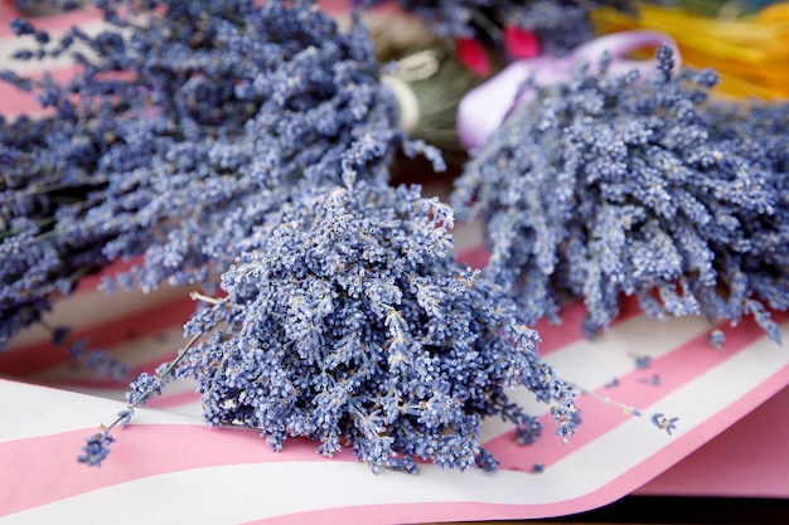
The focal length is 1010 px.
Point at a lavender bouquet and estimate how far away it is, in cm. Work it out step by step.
Location: (361, 336)
Edges: (187, 325), (572, 389)
Span in pixels = √((572 - 187)² + (389 - 325)²) = 390 px
True span ≈ 12.8 cm
Depth = focal length × true span / span in pixels = 1010 × 12.8 / 390 = 33.1 cm
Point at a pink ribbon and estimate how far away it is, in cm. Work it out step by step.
Location: (548, 73)
Edges: (458, 118), (662, 33)
Span in pixels = √((662 - 458)² + (118 - 33)²) = 221 px
True span ≈ 9.7 cm
Depth = focal length × true span / span in pixels = 1010 × 9.7 / 221 = 44.3 cm
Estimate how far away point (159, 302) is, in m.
0.450
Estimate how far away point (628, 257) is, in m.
0.375
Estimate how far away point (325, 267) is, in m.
0.325
